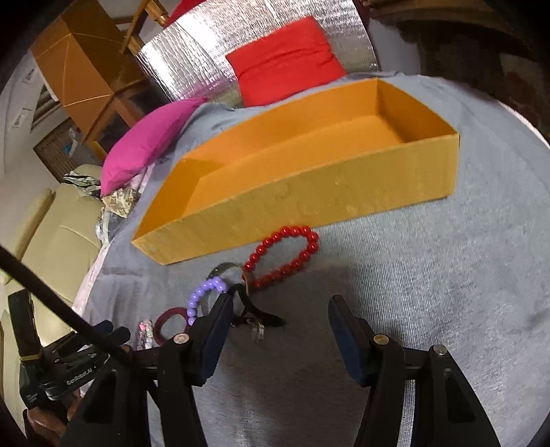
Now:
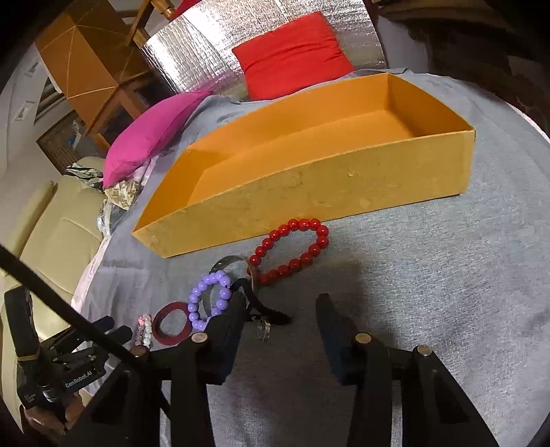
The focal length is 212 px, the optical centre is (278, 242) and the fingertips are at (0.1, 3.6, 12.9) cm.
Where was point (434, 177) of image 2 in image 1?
[419, 182]
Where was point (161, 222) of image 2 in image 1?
[159, 231]
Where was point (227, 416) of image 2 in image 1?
[226, 415]
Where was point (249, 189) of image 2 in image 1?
[243, 199]
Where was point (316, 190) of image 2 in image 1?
[305, 198]
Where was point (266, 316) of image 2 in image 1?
[260, 319]
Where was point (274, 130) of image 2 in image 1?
[268, 138]
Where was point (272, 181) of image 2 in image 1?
[264, 191]
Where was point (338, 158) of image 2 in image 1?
[328, 167]
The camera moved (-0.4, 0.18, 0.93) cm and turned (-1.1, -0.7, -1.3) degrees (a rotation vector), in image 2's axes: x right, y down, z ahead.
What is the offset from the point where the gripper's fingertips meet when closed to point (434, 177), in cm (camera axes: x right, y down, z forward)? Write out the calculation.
Match in image 1: (419, 182)
Lens distortion: too large to triangulate
Depth by eye ≈ 11.9 cm
Right of the camera ≈ 11.5 cm
Down from the camera ≈ -4.8 cm
From the fingertips = (right, down, depth) - fingertips = (11.5, -4.8, 11.9) - (0.1, 3.6, 12.9) = (11.4, -8.4, -1.0) cm
Between the fingers? no
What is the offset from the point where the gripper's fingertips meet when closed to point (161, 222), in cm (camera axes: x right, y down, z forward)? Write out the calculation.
Match in image 1: (159, 231)
Lens distortion: too large to triangulate
Depth by eye ≈ 19.5 cm
Right of the camera ≈ -12.1 cm
Down from the camera ≈ -2.1 cm
From the fingertips = (right, down, depth) - fingertips = (-12.1, -2.1, 19.5) - (0.1, 3.6, 12.9) = (-12.2, -5.7, 6.6) cm
Between the fingers? no
